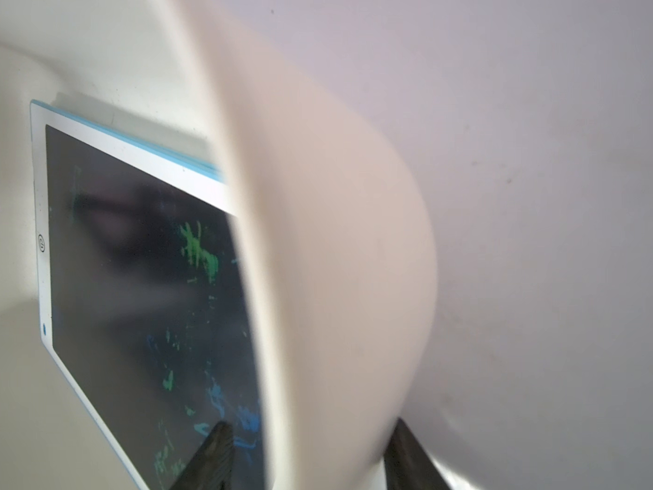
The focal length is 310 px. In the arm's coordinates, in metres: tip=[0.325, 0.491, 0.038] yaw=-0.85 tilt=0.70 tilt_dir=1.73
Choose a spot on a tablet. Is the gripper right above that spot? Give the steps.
Tablet: pixel (163, 214)
Going straight down, the gripper lands at: (336, 416)
Error right in the picture ≈ -0.082 m
Error up in the picture ≈ 0.067 m
Picture right, in the arm's axes = (cos(yaw), sin(yaw)) = (cos(-0.85), sin(-0.85)) = (0.660, -0.751)
Picture up, in the arm's axes = (-sin(yaw), cos(yaw)) = (0.751, 0.660)
Move = error right × picture right + error up × picture up = -0.082 × (0.660, -0.751) + 0.067 × (0.751, 0.660) = (-0.004, 0.106) m
New position = tip + move = (0.325, 0.491) + (-0.004, 0.106) = (0.321, 0.597) m
Length of the move = √((-0.004)² + 0.106²) = 0.106 m
Lined up (within 0.02 m)? 0.106 ≥ 0.02, so no
